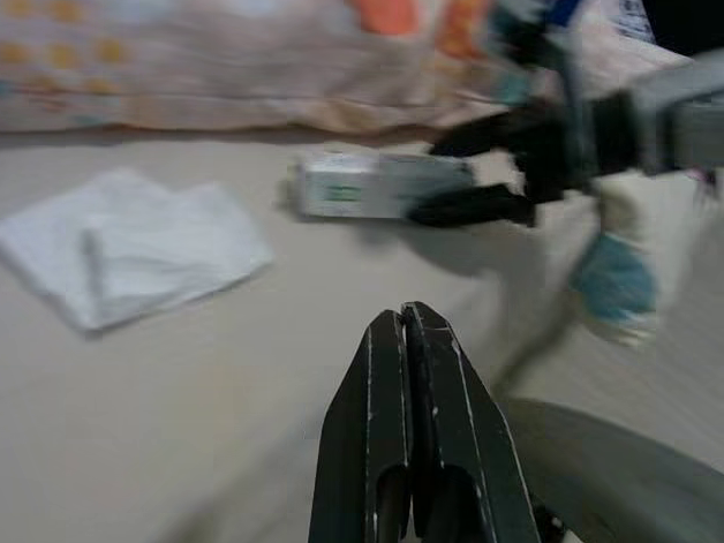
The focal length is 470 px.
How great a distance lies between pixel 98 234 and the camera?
0.263 metres

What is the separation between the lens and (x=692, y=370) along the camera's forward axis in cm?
90.9

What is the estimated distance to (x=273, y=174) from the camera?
338 millimetres

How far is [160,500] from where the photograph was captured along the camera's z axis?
20.4cm

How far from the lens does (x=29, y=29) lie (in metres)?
0.263

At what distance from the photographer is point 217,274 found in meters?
0.267

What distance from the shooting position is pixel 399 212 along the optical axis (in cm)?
33.8

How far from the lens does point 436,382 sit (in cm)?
7.4

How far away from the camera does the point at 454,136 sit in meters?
0.332

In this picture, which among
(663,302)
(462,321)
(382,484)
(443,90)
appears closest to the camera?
(382,484)

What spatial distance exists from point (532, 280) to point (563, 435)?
0.123 m

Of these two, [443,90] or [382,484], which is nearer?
[382,484]

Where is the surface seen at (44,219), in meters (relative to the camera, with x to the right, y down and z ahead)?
(-0.181, -0.030, 0.270)

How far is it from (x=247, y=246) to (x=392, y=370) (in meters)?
0.224

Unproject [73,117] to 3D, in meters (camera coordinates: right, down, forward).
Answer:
(-0.181, -0.097, 0.298)

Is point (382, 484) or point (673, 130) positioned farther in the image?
point (673, 130)

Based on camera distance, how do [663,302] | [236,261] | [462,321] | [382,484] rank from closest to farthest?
[382,484]
[236,261]
[462,321]
[663,302]

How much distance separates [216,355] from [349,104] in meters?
0.213

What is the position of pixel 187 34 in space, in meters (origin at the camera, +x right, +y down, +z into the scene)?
(-0.107, -0.146, 0.292)

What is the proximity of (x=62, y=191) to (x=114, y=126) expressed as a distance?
0.058 metres

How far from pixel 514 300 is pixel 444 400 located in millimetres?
307

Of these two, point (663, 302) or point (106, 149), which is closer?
point (106, 149)

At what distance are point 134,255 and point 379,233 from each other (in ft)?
0.509
